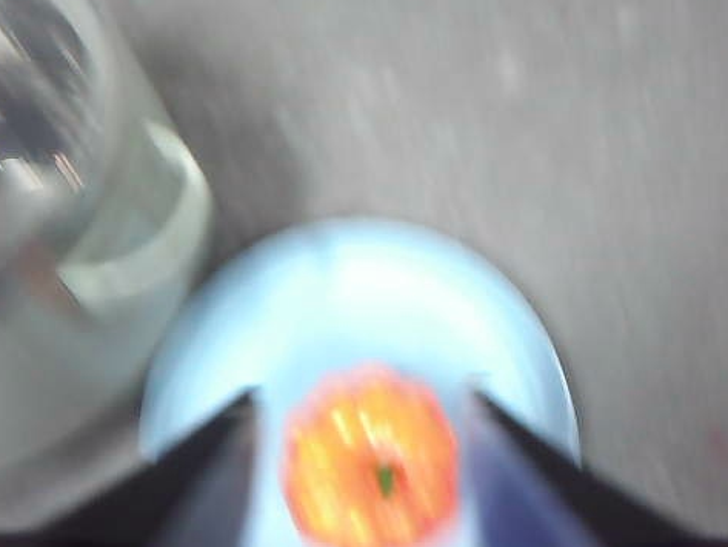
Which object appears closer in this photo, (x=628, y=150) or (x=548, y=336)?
(x=548, y=336)

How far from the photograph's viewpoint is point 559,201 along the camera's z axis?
398mm

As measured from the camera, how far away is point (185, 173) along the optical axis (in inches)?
10.83

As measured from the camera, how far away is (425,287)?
36.9cm

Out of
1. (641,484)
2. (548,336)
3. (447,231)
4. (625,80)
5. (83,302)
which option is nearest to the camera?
(83,302)

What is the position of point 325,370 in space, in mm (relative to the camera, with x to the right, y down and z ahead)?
(-20, 50, 360)

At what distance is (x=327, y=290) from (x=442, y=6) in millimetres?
226

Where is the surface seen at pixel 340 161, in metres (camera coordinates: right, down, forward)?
(-0.014, -0.068, 0.420)

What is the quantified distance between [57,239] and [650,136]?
33.1 centimetres

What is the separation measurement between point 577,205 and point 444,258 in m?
0.092

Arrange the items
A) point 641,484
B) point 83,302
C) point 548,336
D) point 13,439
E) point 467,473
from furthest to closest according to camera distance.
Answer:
1. point 548,336
2. point 641,484
3. point 13,439
4. point 83,302
5. point 467,473

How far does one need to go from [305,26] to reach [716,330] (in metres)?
0.316

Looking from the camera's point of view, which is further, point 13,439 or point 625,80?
point 625,80

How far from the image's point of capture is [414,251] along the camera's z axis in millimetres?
366

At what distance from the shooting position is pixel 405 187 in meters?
0.409

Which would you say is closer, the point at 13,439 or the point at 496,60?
the point at 13,439

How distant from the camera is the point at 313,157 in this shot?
1.387 feet

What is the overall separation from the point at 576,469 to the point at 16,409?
9.93 inches

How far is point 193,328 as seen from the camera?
0.352m

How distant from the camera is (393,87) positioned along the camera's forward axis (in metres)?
0.444

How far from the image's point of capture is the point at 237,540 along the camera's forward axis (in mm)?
113

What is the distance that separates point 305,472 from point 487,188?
0.202 metres

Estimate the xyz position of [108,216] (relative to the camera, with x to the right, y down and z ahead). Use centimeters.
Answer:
(-9.9, -2.2, 27.0)
